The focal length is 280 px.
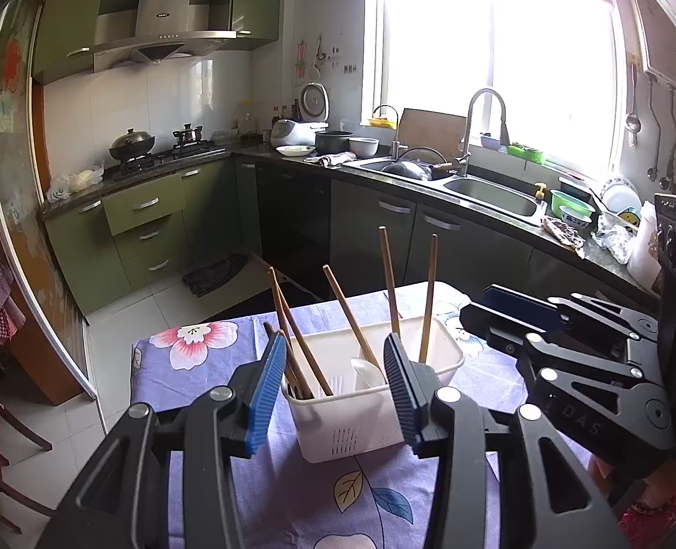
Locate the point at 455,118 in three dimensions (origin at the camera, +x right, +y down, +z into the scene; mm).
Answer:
(578, -759, 1141)

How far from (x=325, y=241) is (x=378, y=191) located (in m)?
0.420

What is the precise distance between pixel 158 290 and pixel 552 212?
217.7cm

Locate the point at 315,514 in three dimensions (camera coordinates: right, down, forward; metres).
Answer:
(-0.022, 0.246, 0.211)

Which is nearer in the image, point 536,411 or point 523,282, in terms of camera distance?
point 536,411

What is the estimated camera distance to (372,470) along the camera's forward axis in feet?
0.844

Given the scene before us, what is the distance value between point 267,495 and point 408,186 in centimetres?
90.5

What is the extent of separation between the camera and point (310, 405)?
0.575ft

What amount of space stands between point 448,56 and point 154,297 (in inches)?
89.49

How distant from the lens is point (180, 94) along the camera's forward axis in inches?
60.58

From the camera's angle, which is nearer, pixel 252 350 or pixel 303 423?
pixel 303 423

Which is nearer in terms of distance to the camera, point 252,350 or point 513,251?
point 252,350

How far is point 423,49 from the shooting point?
1.154 meters

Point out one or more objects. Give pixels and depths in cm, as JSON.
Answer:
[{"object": "floral tablecloth", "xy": [190, 352], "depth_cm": 38.8}, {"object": "white spoon", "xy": [367, 373], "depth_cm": 19.6}, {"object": "wooden chopsticks", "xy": [352, 320], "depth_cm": 21.9}, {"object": "white utensil caddy", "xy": [350, 425], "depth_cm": 21.1}]

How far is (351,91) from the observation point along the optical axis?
4.759 feet

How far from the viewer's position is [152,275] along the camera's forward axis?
1.523 metres

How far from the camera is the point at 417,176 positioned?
108.3 centimetres

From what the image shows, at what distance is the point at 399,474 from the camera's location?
251 millimetres
